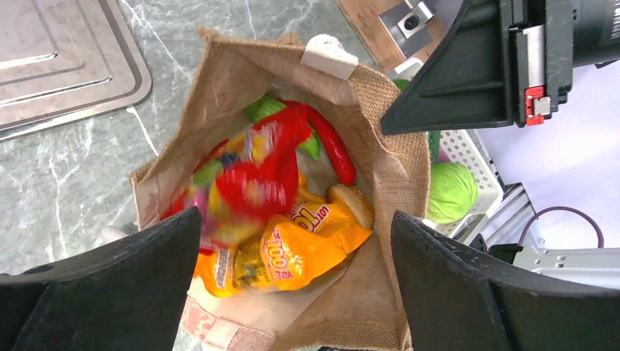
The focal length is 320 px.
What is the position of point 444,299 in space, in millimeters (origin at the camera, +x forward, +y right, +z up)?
(89, 38, -34)

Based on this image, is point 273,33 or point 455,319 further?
point 273,33

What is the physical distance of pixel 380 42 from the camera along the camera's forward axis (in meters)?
0.600

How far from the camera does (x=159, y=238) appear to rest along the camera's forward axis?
0.105 meters

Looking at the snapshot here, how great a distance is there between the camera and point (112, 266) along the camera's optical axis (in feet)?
0.264

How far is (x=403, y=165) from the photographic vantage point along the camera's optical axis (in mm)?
242

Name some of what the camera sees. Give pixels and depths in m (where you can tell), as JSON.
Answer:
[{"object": "red chili", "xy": [332, 146]}, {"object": "blurred red packet", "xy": [256, 176], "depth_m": 0.323}, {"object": "orange snack packet", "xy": [307, 252], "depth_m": 0.315}]

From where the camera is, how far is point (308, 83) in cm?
24.9

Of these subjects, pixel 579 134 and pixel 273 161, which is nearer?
pixel 273 161

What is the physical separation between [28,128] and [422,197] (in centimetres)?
43.2

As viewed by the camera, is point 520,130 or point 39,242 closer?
point 39,242

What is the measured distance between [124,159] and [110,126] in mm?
47

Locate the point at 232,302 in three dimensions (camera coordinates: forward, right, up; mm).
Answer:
(358, -88, -142)

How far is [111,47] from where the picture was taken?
16.23 inches

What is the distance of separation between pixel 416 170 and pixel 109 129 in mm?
375

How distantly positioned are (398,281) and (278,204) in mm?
217

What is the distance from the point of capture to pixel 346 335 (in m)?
0.272

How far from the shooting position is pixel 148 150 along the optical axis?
412 mm
